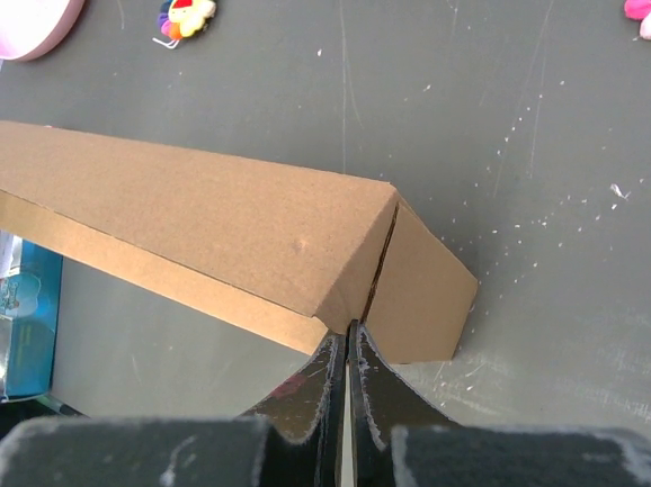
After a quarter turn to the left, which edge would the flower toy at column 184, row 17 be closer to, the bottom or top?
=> Bottom.
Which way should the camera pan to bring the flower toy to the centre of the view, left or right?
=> Left.
